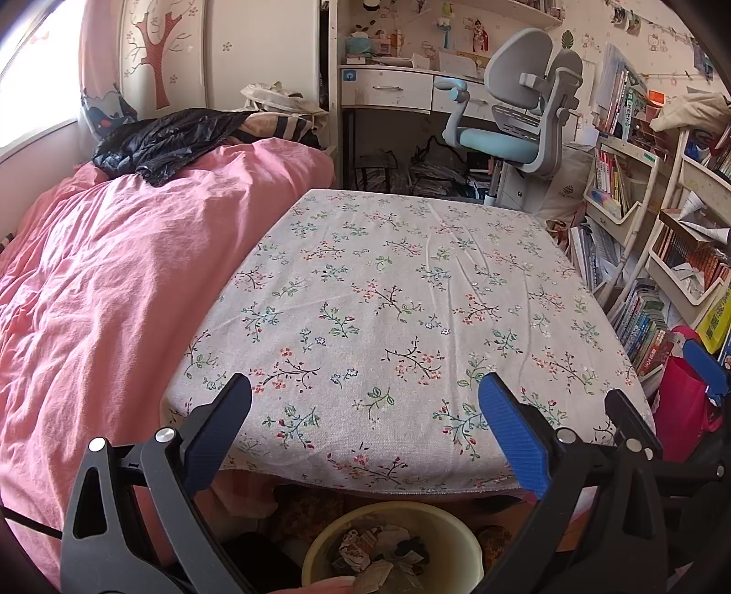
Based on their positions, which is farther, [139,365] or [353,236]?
[353,236]

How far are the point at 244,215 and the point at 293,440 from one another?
0.35 metres

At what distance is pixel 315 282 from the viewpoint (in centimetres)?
32.3

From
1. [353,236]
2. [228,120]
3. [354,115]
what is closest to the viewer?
[353,236]

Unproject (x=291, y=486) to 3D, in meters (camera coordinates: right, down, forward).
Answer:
(-0.132, 0.346, 0.419)

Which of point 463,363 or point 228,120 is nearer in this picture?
point 463,363

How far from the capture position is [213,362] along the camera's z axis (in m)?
0.22

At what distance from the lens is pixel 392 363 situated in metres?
0.24

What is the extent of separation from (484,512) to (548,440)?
1.899ft

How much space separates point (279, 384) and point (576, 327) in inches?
13.04

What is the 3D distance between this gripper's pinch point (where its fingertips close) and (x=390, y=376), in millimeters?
105

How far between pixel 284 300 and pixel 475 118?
1.26m

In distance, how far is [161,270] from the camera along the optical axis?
259mm

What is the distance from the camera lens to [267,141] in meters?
0.64

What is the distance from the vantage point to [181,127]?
650mm

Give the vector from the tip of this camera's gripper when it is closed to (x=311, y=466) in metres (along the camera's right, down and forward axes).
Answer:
(-0.040, 0.095, 0.055)

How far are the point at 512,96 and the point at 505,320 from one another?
0.77 meters

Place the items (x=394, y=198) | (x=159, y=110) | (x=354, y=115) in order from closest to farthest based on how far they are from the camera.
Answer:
1. (x=394, y=198)
2. (x=159, y=110)
3. (x=354, y=115)

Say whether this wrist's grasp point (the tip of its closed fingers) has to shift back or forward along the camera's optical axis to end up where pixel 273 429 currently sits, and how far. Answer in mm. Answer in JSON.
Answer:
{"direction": "forward", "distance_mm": 53}

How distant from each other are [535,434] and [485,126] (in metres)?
1.36

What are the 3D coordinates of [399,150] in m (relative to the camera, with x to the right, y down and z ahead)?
(0.222, -0.922, 1.588)

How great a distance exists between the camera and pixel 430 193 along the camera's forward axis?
4.836ft

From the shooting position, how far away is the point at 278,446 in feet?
0.59

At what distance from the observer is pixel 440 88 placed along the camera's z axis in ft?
2.42

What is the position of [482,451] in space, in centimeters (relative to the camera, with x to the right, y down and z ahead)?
(8.7, 11.3, 17.1)

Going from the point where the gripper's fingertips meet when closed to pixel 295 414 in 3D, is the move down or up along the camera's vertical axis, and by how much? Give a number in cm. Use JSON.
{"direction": "down", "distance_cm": 5.3}

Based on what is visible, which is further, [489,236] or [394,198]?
[394,198]
